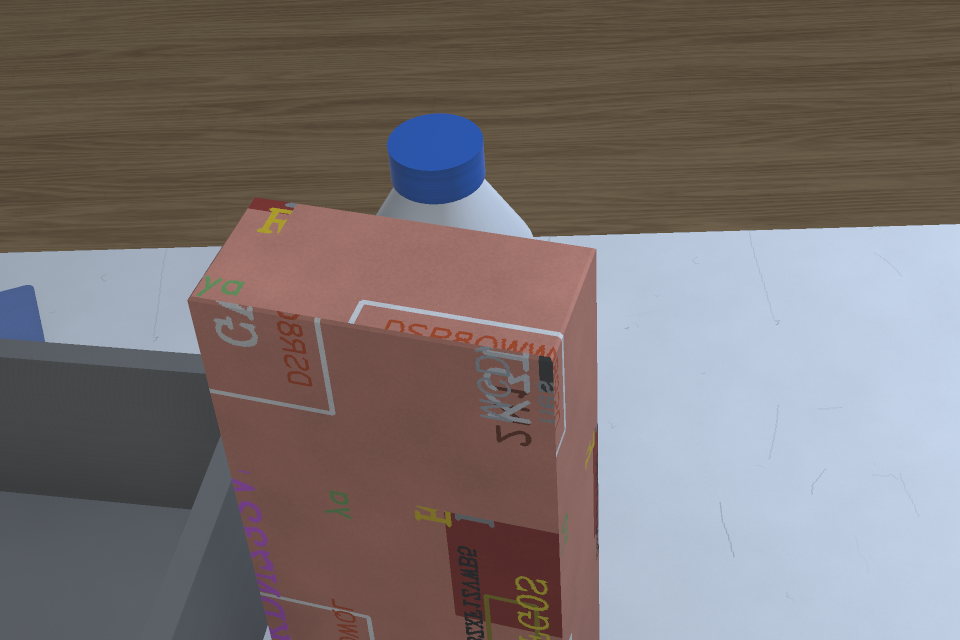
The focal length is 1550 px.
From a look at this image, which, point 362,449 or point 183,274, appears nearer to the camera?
point 362,449

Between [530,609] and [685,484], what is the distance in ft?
0.508

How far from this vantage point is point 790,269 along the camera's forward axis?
65.1 centimetres

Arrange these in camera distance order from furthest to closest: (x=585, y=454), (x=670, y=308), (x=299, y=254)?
(x=670, y=308), (x=585, y=454), (x=299, y=254)

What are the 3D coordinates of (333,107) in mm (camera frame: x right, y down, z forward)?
(-183, -266, 1945)

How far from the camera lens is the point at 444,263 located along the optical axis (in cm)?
38.6

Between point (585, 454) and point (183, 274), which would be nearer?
point (585, 454)

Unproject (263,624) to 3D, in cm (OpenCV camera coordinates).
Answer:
(-7.3, 10.3, 52.6)

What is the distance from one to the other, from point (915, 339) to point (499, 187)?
1.210 metres

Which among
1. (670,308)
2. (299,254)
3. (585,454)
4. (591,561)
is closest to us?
(299,254)

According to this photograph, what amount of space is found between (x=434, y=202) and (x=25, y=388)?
0.165 metres

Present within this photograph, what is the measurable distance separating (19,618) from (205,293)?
0.210 m

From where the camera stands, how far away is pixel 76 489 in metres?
0.572

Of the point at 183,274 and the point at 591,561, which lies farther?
the point at 183,274

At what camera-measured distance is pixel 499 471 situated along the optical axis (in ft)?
1.282

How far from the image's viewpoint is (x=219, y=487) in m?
0.479

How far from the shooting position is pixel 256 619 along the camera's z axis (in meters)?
0.518

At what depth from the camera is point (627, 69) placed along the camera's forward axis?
6.462 ft

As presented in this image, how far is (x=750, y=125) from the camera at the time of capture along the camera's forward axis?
186.7 cm

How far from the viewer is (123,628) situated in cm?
53.0

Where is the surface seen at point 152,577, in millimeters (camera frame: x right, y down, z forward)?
(-115, 90, 546)

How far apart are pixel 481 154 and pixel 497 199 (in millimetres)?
23

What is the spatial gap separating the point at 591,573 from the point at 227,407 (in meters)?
0.125
